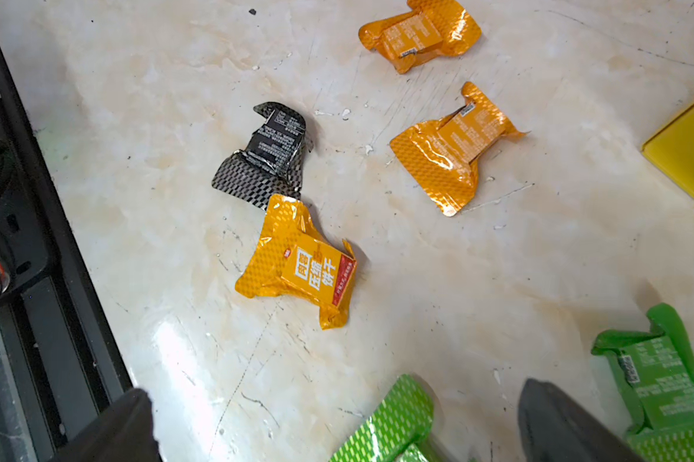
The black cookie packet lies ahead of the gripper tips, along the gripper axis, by 20.0 centimetres.
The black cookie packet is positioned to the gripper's left.
